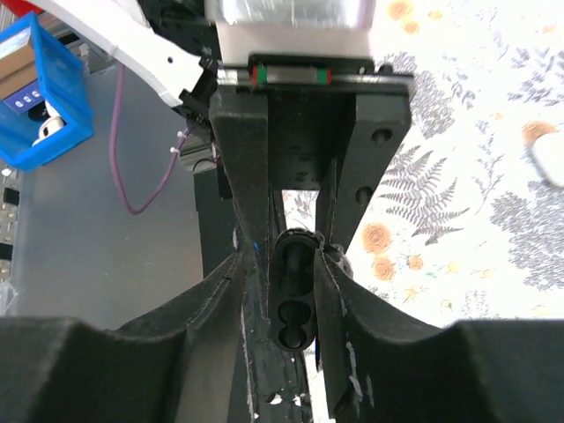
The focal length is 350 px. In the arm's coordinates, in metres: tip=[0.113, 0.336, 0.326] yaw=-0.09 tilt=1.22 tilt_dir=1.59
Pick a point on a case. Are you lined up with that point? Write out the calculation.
Case: pixel (280, 337)
Going straight down, the gripper lands at: (293, 269)
Gap right in the picture ≈ -0.012 m
Gap up in the picture ≈ -0.031 m
Picture right, in the arm's axes = (cos(yaw), sin(yaw)) = (cos(-0.09), sin(-0.09)) = (0.996, -0.090)
Picture up, in the arm's axes = (-sin(yaw), cos(yaw)) = (0.090, 0.996)
Move = gap right × picture right + gap up × picture up = -0.012 × (0.996, -0.090) + (-0.031) × (0.090, 0.996) = (-0.015, -0.030) m
Goal = tip + move = (0.113, 0.336) + (-0.015, -0.030) = (0.098, 0.306) m
Distance to move = √((-0.015)² + (-0.030)²) = 0.034 m
Lined up (within 0.02 m)? 0.034 ≥ 0.02, so no
